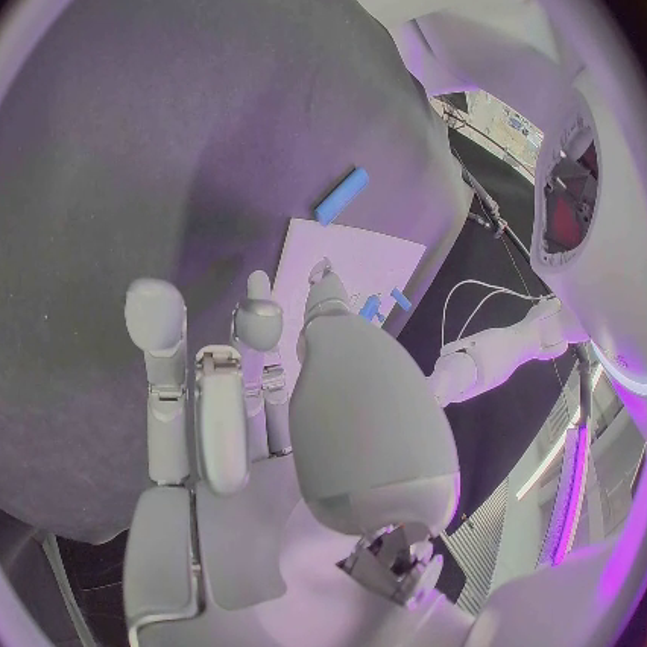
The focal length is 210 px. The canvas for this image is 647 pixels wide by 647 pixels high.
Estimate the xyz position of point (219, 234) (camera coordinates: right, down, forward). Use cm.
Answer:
(-6.3, -4.5, 11.0)

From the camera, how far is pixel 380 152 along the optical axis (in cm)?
16.8

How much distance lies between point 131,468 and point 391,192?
0.411m

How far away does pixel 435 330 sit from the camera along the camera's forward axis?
2.644ft

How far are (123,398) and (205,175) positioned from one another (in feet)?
0.503

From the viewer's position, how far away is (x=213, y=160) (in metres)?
0.083

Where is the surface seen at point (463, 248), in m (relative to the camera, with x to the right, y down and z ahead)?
(0.561, -0.239, 0.693)

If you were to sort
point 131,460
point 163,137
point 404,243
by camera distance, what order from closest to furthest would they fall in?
point 163,137, point 131,460, point 404,243

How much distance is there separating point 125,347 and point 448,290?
0.927 metres

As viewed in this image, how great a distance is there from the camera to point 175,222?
86 mm

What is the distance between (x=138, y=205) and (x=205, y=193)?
3.6 cm

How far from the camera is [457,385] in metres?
0.425

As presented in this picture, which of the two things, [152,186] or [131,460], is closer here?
[152,186]

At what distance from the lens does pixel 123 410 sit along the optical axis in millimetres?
115

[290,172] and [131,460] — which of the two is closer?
[290,172]

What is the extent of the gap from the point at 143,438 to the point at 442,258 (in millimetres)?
864

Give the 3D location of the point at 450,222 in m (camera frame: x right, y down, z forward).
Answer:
(0.351, -0.221, 0.481)

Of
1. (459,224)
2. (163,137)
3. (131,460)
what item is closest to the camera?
(163,137)

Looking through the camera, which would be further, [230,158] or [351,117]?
[351,117]

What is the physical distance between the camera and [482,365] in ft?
1.372

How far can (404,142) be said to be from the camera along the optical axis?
183 millimetres

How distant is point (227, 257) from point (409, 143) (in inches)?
8.58

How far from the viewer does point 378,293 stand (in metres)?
0.353
